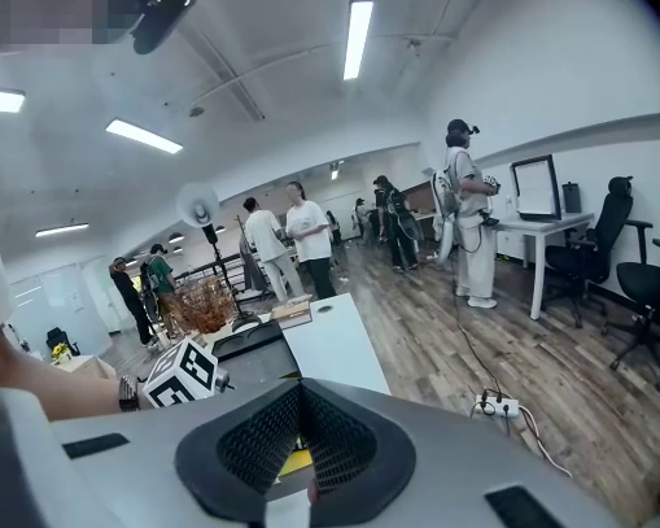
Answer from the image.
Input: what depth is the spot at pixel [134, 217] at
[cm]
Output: Depth: 339.7 cm.
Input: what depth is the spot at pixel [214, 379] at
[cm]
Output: Depth: 20.0 cm.
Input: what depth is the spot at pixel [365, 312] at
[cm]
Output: Depth: 227.1 cm.
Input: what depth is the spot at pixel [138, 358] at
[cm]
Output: Depth: 217.0 cm.
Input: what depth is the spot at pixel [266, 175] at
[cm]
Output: Depth: 345.7 cm.
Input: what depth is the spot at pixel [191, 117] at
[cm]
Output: Depth: 247.3 cm.
